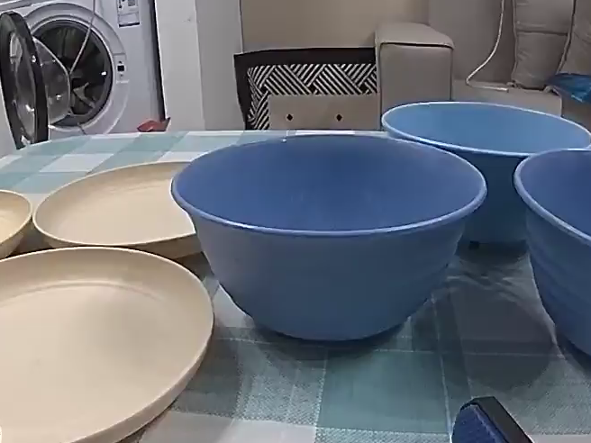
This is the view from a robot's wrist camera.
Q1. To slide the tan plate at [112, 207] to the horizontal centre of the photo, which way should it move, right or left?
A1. right

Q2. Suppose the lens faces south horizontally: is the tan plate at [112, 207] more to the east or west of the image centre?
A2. east

